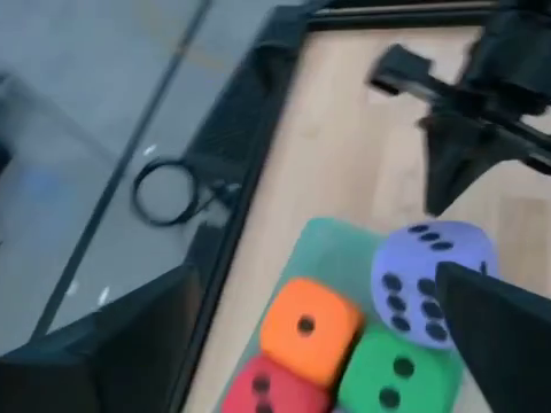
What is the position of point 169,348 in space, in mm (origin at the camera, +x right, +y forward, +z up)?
(-25, 88, -34)

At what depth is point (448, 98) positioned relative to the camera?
10.44 inches

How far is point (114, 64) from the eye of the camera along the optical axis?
7.512 ft

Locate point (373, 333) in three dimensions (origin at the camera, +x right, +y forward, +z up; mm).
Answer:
(85, 318, -110)

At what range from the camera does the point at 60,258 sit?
1721 mm

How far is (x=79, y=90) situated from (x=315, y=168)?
88.94 inches

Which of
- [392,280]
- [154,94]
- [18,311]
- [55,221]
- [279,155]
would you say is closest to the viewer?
[392,280]

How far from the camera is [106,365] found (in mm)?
63

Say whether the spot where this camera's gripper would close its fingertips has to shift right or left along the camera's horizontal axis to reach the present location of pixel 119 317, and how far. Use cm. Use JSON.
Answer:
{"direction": "left", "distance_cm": 4.2}

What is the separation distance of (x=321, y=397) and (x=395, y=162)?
0.294 m

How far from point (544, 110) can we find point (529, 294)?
0.767 feet

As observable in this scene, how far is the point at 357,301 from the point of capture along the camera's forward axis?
1.141ft

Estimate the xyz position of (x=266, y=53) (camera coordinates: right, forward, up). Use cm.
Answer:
(-1.4, 60.9, 25.0)

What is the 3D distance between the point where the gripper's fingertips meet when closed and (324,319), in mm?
237

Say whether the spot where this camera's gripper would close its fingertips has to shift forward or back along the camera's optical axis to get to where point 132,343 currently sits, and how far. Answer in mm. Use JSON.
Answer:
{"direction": "back", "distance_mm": 38}

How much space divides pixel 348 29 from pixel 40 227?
182.8cm

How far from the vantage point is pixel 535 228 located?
1.279ft

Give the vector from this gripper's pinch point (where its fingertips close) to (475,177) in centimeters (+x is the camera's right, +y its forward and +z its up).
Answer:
(13.8, 16.6, 4.2)

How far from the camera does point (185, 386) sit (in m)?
0.407

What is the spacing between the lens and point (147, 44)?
2.291m

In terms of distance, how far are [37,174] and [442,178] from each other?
226.2 centimetres

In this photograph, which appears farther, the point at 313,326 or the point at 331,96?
the point at 331,96

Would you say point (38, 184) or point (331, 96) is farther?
point (38, 184)

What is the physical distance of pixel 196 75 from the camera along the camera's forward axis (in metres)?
2.045

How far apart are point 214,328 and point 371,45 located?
470 mm

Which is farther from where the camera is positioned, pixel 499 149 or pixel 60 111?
pixel 60 111

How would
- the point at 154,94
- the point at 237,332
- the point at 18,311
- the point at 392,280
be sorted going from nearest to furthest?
the point at 392,280, the point at 237,332, the point at 18,311, the point at 154,94
